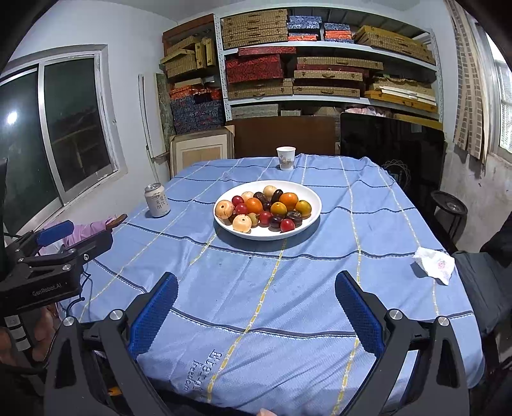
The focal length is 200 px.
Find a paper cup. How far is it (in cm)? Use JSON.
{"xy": [287, 152], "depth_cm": 70.3}
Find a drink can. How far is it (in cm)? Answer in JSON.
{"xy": [157, 201], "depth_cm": 51.0}
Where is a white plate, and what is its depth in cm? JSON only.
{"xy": [301, 189], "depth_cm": 52.6}
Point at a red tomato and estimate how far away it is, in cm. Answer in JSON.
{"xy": [287, 224], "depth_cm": 39.2}
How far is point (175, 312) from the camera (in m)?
0.268
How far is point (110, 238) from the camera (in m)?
0.143
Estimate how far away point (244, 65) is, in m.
1.155
